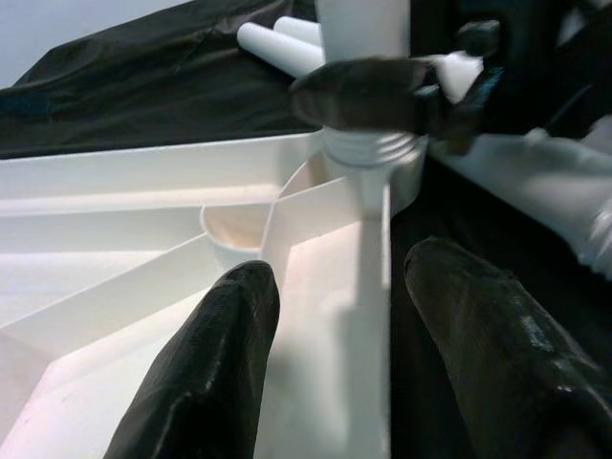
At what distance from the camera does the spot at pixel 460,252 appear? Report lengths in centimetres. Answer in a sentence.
The camera sees the spot at pixel 460,252 at a depth of 8.7 cm.

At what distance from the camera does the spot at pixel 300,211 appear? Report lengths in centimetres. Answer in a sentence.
The camera sees the spot at pixel 300,211 at a depth of 19.3 cm.

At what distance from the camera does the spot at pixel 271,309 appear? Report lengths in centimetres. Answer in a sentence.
The camera sees the spot at pixel 271,309 at a depth of 8.8 cm.

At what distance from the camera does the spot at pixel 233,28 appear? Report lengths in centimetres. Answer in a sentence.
The camera sees the spot at pixel 233,28 at a depth of 42.0 cm.

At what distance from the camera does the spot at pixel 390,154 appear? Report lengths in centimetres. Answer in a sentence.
The camera sees the spot at pixel 390,154 at a depth of 18.9 cm.

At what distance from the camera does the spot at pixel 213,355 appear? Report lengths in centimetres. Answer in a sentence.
The camera sees the spot at pixel 213,355 at a depth of 6.2 cm.

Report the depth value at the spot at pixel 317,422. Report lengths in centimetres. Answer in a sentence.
From the lens, the spot at pixel 317,422 is about 13.3 cm away.

